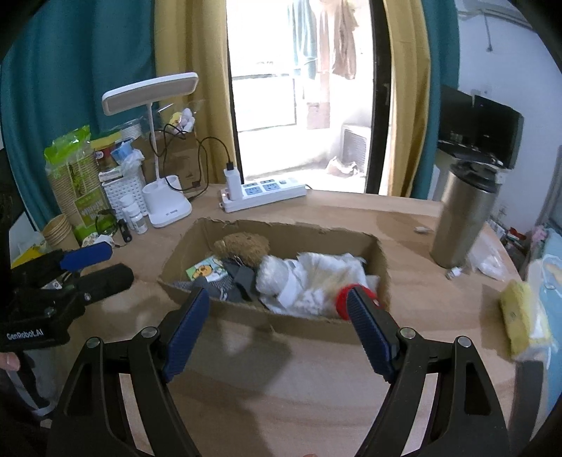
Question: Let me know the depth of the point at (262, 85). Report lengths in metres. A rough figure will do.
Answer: 1.91 m.

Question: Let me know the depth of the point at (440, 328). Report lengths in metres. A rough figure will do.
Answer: 0.20 m.

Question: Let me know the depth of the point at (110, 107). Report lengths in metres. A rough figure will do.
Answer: 0.20 m.

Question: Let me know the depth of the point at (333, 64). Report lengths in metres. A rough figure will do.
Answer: 1.24 m.

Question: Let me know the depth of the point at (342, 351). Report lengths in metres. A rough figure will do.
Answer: 0.21 m.

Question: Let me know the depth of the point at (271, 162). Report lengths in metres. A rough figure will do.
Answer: 2.44 m.

